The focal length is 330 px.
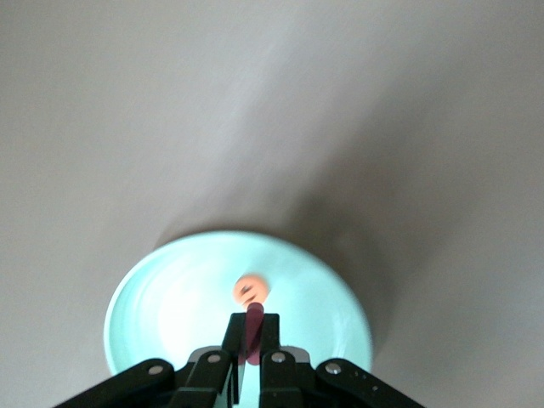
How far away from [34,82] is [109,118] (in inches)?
2.12

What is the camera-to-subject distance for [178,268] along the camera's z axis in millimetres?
237

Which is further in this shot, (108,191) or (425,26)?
(108,191)

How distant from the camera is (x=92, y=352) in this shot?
27.6 cm

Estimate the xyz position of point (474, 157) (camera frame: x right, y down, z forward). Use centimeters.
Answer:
(13.2, -3.3, 21.6)

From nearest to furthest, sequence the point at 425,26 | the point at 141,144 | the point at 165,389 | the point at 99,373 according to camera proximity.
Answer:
the point at 165,389
the point at 425,26
the point at 141,144
the point at 99,373

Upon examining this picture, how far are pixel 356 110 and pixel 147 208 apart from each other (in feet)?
0.526

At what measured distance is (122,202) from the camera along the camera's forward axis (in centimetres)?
23.8

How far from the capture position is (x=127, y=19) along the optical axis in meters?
0.205

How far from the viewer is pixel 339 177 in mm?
225

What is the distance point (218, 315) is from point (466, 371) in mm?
203

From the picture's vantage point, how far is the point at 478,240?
23.2cm

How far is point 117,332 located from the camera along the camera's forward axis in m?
0.245

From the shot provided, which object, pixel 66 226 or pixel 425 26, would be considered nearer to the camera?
pixel 425 26

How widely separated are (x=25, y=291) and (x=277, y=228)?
0.212 metres

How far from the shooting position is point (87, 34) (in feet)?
0.684

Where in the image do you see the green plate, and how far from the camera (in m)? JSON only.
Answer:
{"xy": [161, 297], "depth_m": 0.247}

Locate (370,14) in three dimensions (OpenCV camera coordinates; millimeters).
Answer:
(58, -117, 197)
